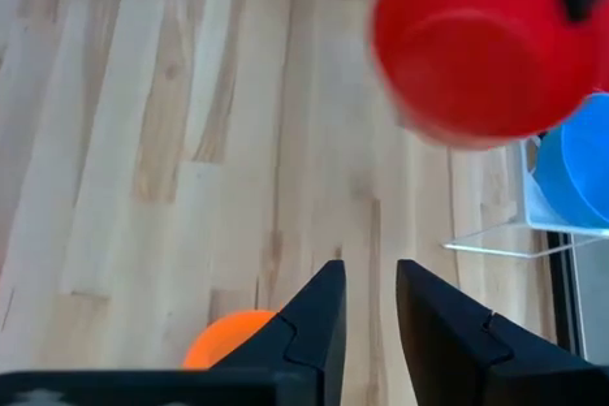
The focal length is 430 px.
Given the gripper's current pointing direction, how far ahead of the fingertips is the blue bowl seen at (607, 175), in centimeters? No need to be exact. Tell me briefly.
Something like 28 centimetres.
The blue bowl sideways from the fingers: how far, in centimeters? No need to be exact. Tell me briefly.
About 24 centimetres to the right, I think.
